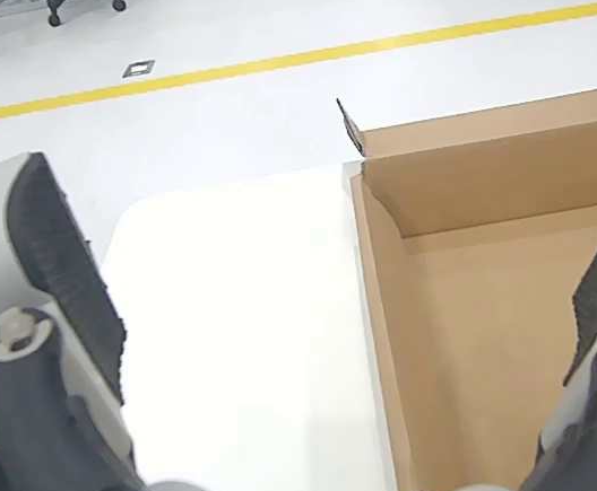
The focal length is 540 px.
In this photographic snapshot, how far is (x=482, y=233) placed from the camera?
39.1 cm

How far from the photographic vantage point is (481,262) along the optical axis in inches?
14.70

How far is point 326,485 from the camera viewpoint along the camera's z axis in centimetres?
30.4

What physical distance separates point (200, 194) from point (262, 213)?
72mm

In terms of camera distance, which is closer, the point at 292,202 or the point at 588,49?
the point at 292,202

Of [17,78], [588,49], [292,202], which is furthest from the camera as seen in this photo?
[17,78]

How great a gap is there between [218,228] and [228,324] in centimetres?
9.8

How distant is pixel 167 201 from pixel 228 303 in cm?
14.1

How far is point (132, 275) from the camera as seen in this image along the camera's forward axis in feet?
1.448

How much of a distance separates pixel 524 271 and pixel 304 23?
2108 mm

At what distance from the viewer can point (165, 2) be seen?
2716mm

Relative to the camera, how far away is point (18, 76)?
246.4cm

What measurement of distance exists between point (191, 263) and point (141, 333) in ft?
0.221

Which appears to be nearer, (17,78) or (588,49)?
(588,49)

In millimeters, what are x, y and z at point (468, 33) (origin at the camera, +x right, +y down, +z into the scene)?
(637, -791, 1915)

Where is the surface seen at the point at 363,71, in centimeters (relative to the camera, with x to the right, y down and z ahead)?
(23.3, -62.2, 187.9)

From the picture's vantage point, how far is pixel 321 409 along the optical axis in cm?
33.5

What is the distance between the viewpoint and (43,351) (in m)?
0.080

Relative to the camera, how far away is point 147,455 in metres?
0.336

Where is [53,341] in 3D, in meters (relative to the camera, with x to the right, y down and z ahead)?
(-0.036, 0.014, 0.082)

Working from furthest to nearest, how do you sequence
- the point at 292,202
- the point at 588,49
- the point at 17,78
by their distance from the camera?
the point at 17,78, the point at 588,49, the point at 292,202

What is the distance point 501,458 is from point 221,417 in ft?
0.535
